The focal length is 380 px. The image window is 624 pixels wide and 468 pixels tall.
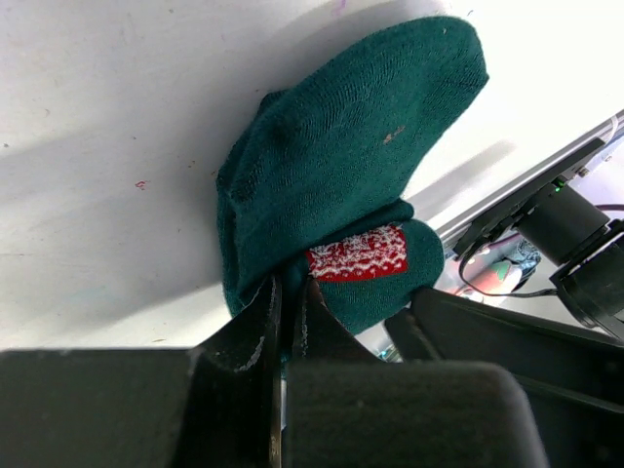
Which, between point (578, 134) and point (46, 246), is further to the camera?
point (578, 134)

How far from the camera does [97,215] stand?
0.274 ft

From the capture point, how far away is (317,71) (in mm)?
86

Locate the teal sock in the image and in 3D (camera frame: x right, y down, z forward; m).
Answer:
[361, 166], at (0.016, -0.022, 0.119)

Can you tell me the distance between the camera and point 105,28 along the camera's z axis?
5.7 centimetres

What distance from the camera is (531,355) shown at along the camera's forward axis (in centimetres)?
14.6

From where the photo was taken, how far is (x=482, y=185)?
0.869 feet

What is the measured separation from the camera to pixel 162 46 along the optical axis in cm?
6.4

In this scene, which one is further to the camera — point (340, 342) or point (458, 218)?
point (458, 218)

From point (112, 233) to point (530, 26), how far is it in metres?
0.154

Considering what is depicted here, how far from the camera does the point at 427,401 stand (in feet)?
0.101

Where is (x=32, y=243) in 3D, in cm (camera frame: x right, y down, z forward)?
(-5.8, 0.1, 7.9)

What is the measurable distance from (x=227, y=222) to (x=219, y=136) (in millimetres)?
28

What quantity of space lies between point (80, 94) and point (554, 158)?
0.390m

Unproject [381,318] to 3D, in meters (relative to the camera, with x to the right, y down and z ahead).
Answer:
(0.030, 0.034, 0.160)

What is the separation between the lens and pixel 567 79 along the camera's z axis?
0.672ft

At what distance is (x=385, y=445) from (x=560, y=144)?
373mm

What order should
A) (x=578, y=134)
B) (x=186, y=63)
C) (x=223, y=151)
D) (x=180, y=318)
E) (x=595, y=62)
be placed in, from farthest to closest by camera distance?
(x=578, y=134) > (x=595, y=62) > (x=180, y=318) > (x=223, y=151) > (x=186, y=63)
